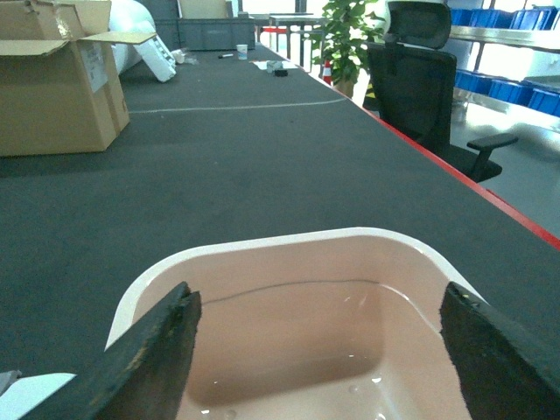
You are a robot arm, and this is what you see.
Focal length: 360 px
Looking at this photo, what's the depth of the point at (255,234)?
The point at (255,234) sits about 56.1 cm away.
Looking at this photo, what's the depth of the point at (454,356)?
The point at (454,356) sits about 9.3 cm away.
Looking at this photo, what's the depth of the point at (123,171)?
The point at (123,171) sits about 77.3 cm away.
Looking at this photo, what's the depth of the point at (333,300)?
The point at (333,300) sits about 31.3 cm away.
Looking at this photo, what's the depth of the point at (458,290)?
The point at (458,290) sits about 9.4 cm away.
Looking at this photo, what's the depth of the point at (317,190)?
The point at (317,190) sits about 70.1 cm away.
